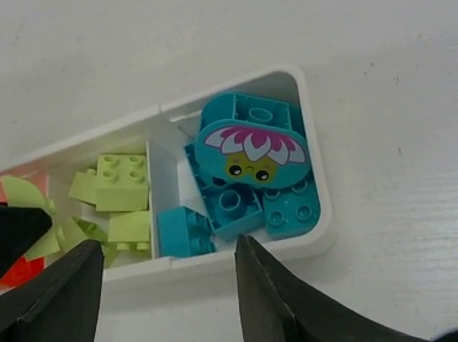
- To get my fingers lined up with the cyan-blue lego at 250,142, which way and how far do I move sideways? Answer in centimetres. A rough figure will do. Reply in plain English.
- Centering the tool tip on the cyan-blue lego at 250,142 calls for a sideways translation of 4 centimetres to the right.
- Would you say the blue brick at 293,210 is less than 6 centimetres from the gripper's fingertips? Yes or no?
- No.
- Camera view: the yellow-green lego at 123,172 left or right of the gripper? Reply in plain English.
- Relative to the end effector, the yellow-green lego at 123,172 falls on the left.
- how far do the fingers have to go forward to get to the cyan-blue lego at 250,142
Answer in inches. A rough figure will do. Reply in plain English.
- The cyan-blue lego at 250,142 lies ahead of the gripper tips, along the gripper axis, by 4 inches.
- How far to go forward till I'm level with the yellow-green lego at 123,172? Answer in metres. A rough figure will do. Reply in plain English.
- The forward offset of the yellow-green lego at 123,172 from the gripper's fingertips along the tool axis is 0.12 metres.
